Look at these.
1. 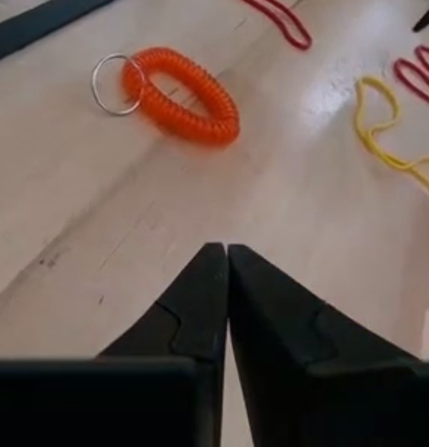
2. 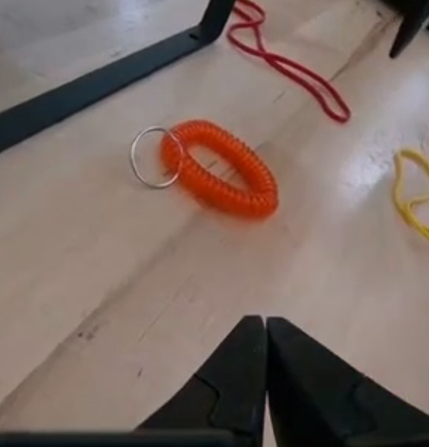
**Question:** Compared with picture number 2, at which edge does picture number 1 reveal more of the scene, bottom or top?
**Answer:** Bottom

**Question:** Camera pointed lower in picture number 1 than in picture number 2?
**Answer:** Yes

